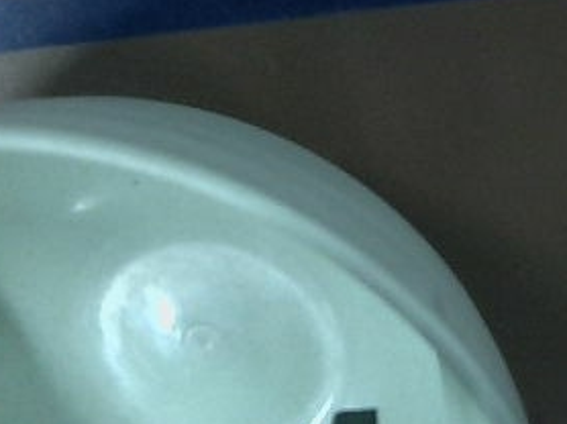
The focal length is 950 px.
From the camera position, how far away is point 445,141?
16.2 cm

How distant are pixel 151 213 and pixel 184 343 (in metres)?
0.031

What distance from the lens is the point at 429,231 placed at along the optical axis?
0.170 m

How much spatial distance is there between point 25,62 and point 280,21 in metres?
0.047

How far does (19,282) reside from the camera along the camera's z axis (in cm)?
18.7

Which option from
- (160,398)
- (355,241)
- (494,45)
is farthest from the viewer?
(160,398)

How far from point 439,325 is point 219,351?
8.1 centimetres

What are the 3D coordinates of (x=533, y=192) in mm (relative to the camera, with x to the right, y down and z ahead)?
(43, -3, 163)

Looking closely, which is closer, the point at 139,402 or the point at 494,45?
the point at 494,45

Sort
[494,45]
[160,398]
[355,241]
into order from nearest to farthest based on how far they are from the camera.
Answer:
1. [355,241]
2. [494,45]
3. [160,398]

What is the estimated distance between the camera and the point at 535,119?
15.6cm

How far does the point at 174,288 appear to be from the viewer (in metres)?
0.183

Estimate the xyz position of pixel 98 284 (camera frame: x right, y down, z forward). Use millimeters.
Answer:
(-34, 13, 187)

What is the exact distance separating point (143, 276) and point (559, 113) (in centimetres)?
8.2

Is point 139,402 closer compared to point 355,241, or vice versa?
point 355,241

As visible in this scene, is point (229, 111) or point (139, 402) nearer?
point (229, 111)

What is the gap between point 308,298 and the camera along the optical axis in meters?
0.175

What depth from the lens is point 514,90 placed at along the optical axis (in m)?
0.155

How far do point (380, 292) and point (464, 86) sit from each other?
5.4 cm

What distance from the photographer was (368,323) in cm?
17.3

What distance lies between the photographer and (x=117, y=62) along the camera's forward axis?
0.171 meters

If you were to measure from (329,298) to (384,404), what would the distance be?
2.3 cm

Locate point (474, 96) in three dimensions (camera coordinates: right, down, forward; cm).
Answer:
(3.2, -1.9, 15.7)
